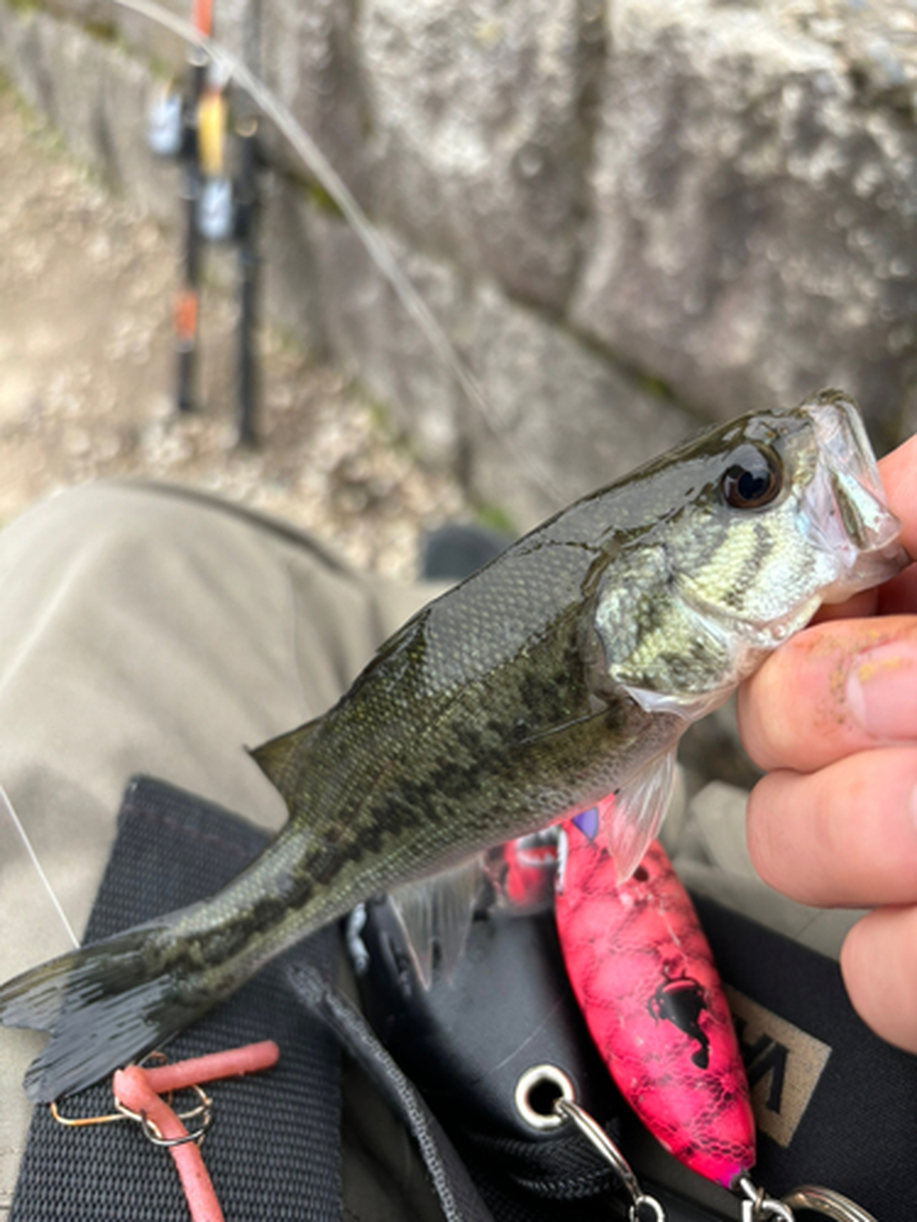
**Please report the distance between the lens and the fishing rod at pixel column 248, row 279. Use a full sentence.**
Seen from the camera, the fishing rod at pixel column 248, row 279 lies at a depth of 4.9 ft.

